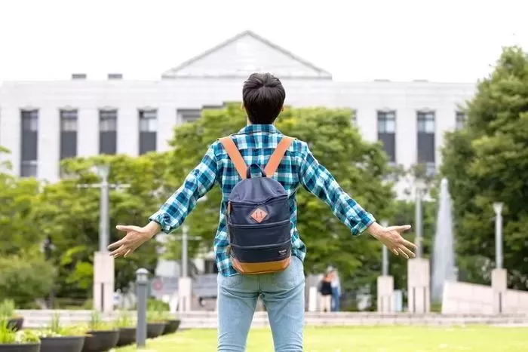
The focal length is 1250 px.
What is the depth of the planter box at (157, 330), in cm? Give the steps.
Endpoints: (146, 326), (165, 326)
Real size: about 32.2 cm
Size in pixels = 165 - 146 = 19 px
Depth = focal length * real size / size in pixels = 1250 * 32.2 / 19 = 2118.4 cm
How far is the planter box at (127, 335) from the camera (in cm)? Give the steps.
Endpoints: (118, 338), (135, 338)
Real size: about 26.5 cm
Size in pixels = 135 - 118 = 17 px
Depth = focal length * real size / size in pixels = 1250 * 26.5 / 17 = 1948.5 cm
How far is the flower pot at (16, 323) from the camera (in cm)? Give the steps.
Endpoints: (7, 323), (23, 323)
Real size: about 26.2 cm
Size in pixels = 23 - 7 = 16 px
Depth = focal length * real size / size in pixels = 1250 * 26.2 / 16 = 2046.9 cm
